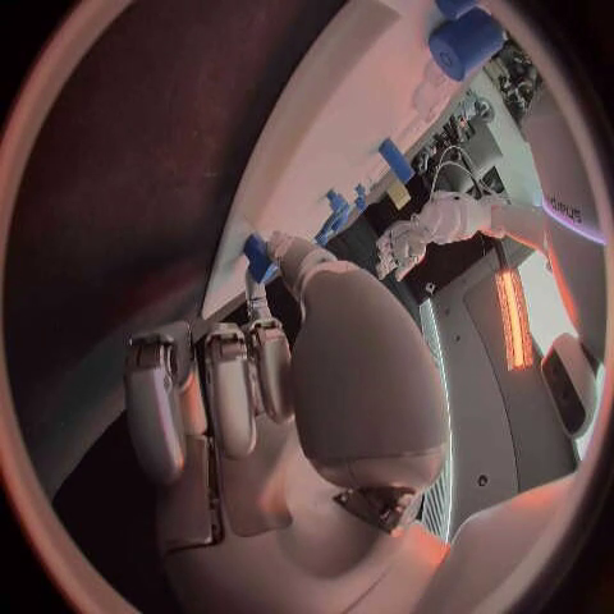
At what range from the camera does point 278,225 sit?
0.134 meters

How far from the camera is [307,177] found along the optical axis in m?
0.103

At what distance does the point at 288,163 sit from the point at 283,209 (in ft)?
0.135

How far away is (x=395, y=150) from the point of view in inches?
5.09

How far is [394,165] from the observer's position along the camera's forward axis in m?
0.136

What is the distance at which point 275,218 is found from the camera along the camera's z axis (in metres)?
0.120

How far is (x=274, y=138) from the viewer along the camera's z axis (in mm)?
63

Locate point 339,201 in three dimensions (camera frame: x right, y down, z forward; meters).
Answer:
(0.033, -0.073, 0.137)

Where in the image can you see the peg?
[261,256]

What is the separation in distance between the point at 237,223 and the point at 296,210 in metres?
0.057

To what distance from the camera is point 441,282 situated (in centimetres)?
244.6

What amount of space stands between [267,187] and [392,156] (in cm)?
13.6

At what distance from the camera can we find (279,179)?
8.4 cm

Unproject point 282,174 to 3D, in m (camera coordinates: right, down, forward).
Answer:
(-0.011, -0.056, 0.082)
